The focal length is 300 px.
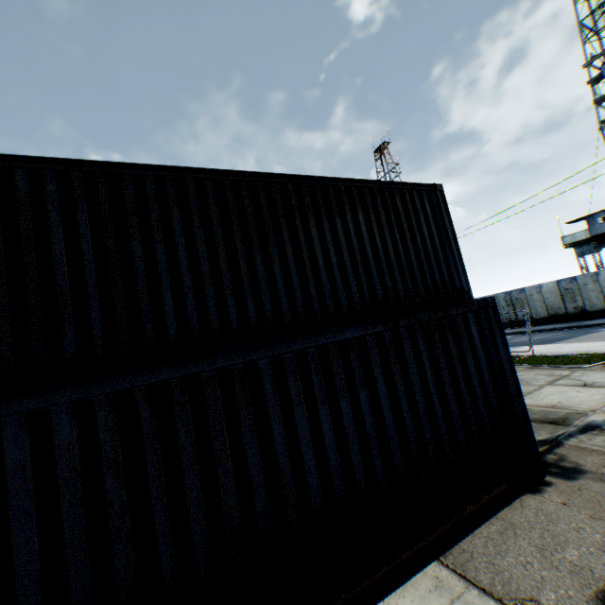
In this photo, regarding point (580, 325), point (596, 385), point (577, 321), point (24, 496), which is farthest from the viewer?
point (577, 321)

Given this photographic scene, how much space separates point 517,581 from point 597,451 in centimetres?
357

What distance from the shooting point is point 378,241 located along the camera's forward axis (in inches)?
250

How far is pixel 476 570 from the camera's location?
11.2 ft

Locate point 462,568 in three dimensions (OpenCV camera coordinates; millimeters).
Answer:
(1849, 3070, 3490)

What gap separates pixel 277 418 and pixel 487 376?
3583mm

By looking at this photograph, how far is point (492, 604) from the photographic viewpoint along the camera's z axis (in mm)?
3010

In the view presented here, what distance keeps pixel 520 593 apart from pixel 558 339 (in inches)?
783

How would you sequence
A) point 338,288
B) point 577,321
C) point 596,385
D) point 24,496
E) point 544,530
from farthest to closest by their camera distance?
1. point 577,321
2. point 596,385
3. point 338,288
4. point 544,530
5. point 24,496

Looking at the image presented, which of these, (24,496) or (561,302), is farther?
(561,302)

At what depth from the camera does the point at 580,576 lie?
3109 millimetres

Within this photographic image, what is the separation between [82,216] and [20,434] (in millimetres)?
2907

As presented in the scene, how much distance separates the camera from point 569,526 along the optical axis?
378 centimetres

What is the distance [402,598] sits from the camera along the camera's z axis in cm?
327

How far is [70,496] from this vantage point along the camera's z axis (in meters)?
2.43

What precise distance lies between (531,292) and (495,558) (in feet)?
93.8

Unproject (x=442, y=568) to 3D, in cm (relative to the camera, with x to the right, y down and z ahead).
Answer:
(165, 312, 355)

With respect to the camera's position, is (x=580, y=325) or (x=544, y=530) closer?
(x=544, y=530)

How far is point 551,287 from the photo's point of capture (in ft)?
80.7

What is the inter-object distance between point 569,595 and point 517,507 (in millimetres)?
1444

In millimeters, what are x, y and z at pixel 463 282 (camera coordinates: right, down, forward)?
(3828, -483, 7184)

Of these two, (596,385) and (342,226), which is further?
(596,385)

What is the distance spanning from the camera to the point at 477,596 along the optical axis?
10.2 ft
